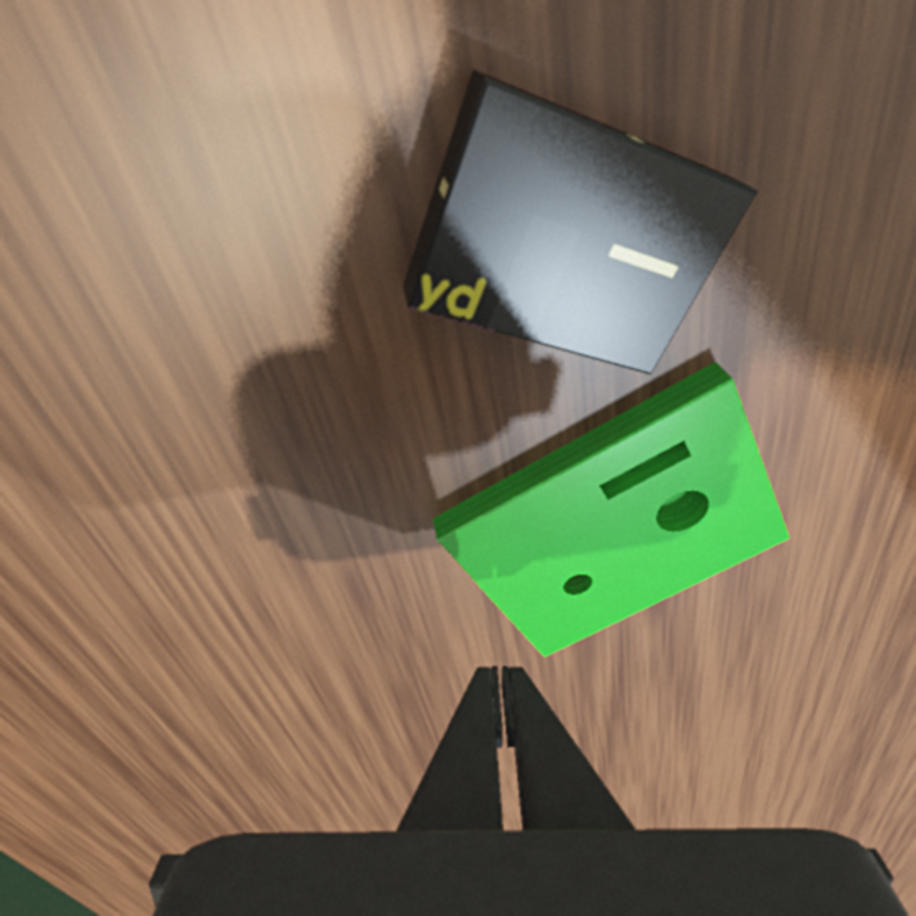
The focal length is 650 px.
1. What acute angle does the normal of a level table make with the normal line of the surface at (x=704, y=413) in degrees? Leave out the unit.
0
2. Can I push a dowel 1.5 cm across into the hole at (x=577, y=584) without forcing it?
No
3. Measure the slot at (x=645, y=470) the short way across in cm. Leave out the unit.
0.6
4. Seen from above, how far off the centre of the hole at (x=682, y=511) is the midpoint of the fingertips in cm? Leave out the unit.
6.0
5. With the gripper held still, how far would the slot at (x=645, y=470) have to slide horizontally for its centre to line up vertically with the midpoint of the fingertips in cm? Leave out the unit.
5.6
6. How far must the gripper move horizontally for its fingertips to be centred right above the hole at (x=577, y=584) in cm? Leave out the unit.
3.0
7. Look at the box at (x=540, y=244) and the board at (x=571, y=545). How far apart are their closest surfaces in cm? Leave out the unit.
1.6
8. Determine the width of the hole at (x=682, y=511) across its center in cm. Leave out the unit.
1.5
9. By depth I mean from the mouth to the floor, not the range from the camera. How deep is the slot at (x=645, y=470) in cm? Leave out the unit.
0.5
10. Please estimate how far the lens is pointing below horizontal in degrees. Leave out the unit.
52
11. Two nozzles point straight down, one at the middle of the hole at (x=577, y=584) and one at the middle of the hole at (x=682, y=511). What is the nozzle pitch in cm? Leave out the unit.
3.7
